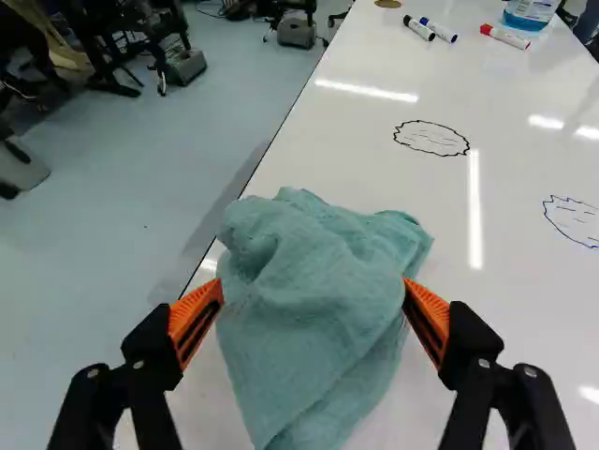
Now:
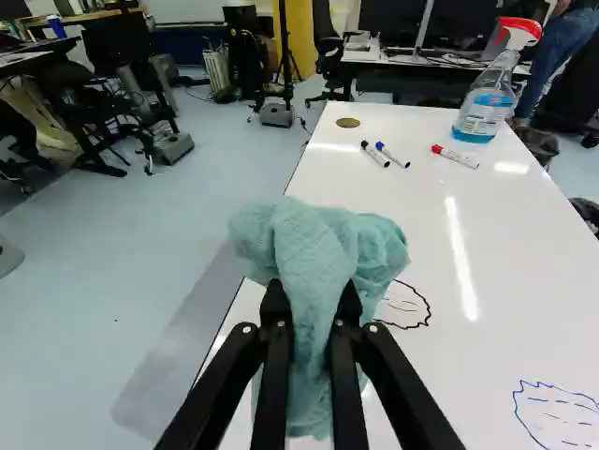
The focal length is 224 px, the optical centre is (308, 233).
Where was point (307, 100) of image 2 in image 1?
[331, 17]
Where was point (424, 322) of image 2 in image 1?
[462, 153]
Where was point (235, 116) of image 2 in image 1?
[250, 35]
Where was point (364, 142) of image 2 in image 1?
[407, 18]
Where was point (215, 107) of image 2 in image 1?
[228, 24]
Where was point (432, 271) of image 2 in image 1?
[474, 119]
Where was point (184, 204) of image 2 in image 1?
[201, 126]
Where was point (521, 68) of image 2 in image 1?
out of view
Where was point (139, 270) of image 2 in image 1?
[163, 186]
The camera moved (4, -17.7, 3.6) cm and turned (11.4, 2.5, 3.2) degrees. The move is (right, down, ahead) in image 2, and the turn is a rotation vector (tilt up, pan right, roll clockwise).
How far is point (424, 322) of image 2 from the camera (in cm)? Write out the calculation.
In image 1: (462, 153)
Lens distortion: small
Without the rotation = (462, 153) rotated by (-11.4, -2.5, -3.2) degrees = (438, 195)
Disparity in y = 195 − 322 = -127 px
Pixels from centre = 195 − 233 = -38 px
Depth = (focal length × move down − pixels from centre × move ahead) / disparity = (224 × (-17.7) − (-38) × 3.6) / (-127) = (-3964.8 − (-136.8)) / (-127) = -3828 / (-127) = 30.1 cm
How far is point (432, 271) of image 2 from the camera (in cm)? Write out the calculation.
In image 1: (474, 119)
Lens distortion: small
Without the rotation = (474, 119) rotated by (-11.4, -2.5, -3.2) degrees = (443, 165)
Disparity in y = 165 − 271 = -106 px
Pixels from centre = 165 − 233 = -68 px
Depth = (focal length × move down − pixels from centre × move ahead) / disparity = (224 × (-17.7) − (-68) × 3.6) / (-106) = (-3964.8 − (-244.8)) / (-106) = -3720 / (-106) = 35.1 cm
